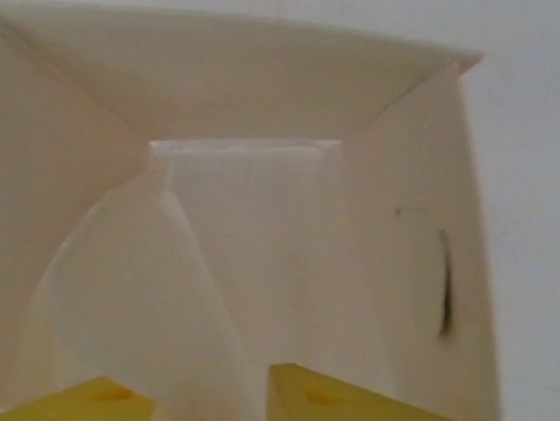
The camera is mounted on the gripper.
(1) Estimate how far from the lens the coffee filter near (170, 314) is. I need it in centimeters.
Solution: It's roughly 18.4 centimeters from the lens.
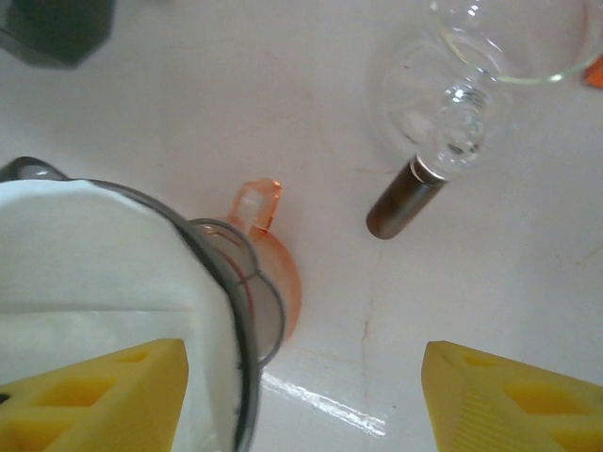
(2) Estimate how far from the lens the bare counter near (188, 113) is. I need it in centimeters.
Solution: It's roughly 27.0 centimeters from the lens.
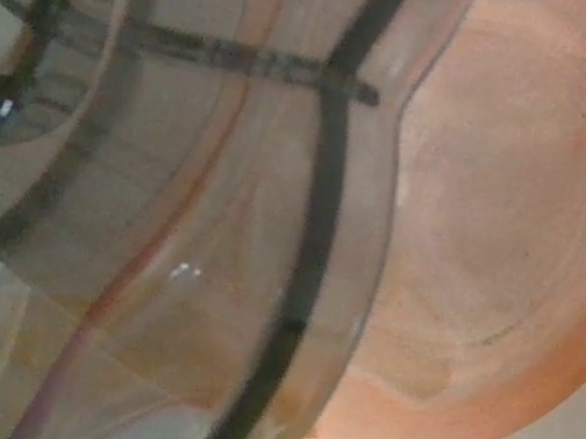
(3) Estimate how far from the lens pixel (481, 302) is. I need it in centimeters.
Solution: It's roughly 12.9 centimeters from the lens.
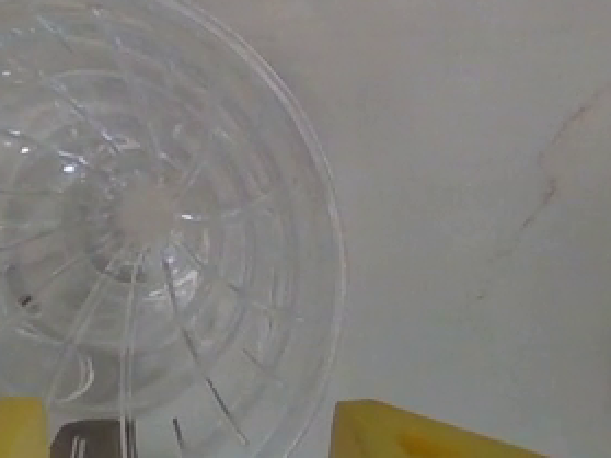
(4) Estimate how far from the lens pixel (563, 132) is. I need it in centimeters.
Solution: It's roughly 22.1 centimeters from the lens.
